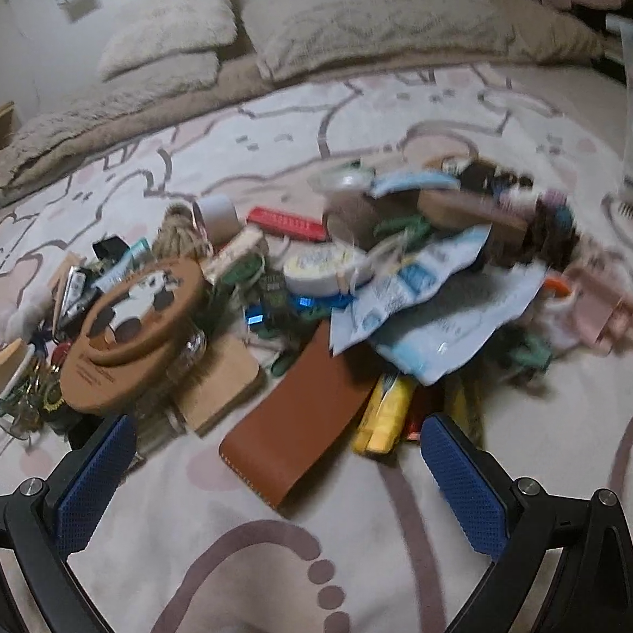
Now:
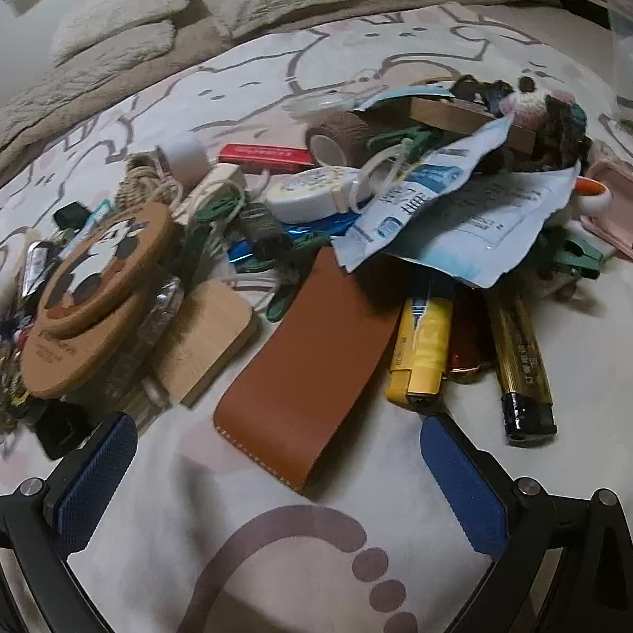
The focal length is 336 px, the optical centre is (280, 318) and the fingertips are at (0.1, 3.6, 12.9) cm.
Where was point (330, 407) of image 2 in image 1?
[307, 451]
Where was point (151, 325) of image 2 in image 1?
[178, 368]
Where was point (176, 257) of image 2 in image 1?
[202, 310]
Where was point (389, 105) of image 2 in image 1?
[399, 193]
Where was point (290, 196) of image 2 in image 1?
[302, 273]
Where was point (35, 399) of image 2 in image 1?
[66, 408]
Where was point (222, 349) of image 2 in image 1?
[232, 394]
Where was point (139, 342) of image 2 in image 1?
[166, 380]
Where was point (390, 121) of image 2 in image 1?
[402, 202]
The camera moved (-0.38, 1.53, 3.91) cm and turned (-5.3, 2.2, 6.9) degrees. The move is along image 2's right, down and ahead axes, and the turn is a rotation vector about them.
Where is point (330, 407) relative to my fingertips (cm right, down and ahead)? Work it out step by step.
Same point in image 1: (307, 451)
Lens distortion: small
Corrected for the turn = (307, 451) rotated by (5.3, -2.2, -6.9) degrees = (307, 413)
Shift in x = 307 - 330 = -23 px
Pixels from centre = 307 - 280 = 27 px
Depth = (focal length * move right - pixels from centre * move ahead) / shift = (336 * (-0.38) - 27 * 3.91) / (-23) = (-127.68 - 105.57) / (-23) = -233.25 / (-23) = 10.1 cm
Right of the camera = (x - centre x) * depth / focal length = (330 - 280) * 10.1 / 336 = 1.5 cm
Down from the camera = (y - centre y) * depth / focal length = (407 - 318) * 10.1 / 336 = 2.7 cm
Offset = (right, down, depth) - fingertips = (1.5, 2.7, 10.1) - (0.1, 3.6, 12.9) = (1.4, -0.9, -2.8) cm
Between the fingers? maybe
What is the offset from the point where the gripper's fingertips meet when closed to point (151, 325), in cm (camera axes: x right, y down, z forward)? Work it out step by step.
Same point in image 1: (178, 368)
Lens distortion: too large to triangulate
Depth by eye: about 14.6 cm
Right of the camera: about -5.9 cm
Down from the camera: about 0.3 cm
Offset = (right, down, depth) - fingertips = (-5.9, 0.3, 14.6) - (0.1, 3.6, 12.9) = (-6.0, -3.3, 1.7) cm
Between the fingers? no
